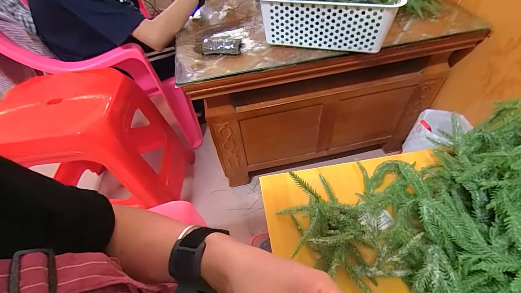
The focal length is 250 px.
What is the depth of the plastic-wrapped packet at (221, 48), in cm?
62.5
